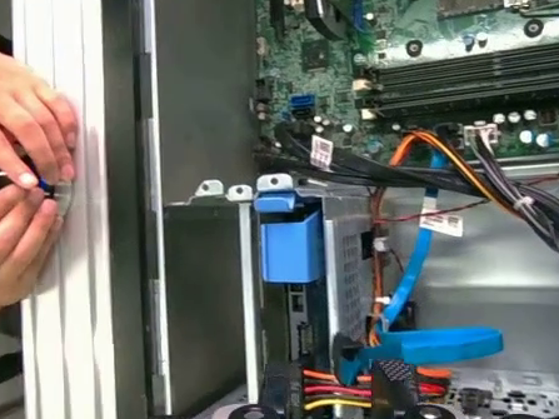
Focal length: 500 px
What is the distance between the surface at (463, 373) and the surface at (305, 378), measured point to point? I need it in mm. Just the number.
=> 173
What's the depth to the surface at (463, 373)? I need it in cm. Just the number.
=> 34.0
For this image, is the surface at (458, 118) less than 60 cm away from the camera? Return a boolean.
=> True
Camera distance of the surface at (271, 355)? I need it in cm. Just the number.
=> 23.0
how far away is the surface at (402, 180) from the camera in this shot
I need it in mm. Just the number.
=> 283
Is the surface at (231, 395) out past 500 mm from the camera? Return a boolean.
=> False
